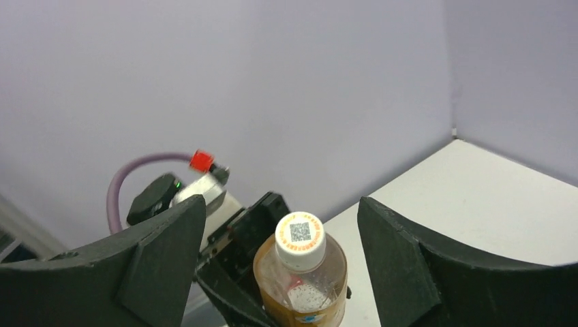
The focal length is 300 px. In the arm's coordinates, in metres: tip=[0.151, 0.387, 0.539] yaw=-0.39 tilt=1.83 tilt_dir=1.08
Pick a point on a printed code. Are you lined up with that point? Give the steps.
Printed code: at (300, 228)
Where the gripper would land, going straight down: (304, 245)
Offset right in the image ~ -0.001 m
Offset up in the image ~ 0.010 m
Image right, in the arm's axes = (cos(yaw), sin(yaw)) = (cos(-0.39), sin(-0.39)) = (0.925, -0.380)
Image up, in the arm's axes = (-sin(yaw), cos(yaw)) = (0.380, 0.925)
Move = offset right * image right + offset up * image up = -0.001 * (0.925, -0.380) + 0.010 * (0.380, 0.925) = (0.003, 0.010) m
Target = tip + move = (0.151, 0.387) + (0.003, 0.010) = (0.154, 0.397) m
Length of the move = sqrt(0.003**2 + 0.010**2) = 0.010 m
Lined up (within 0.02 m)? 0.010 < 0.02, so yes
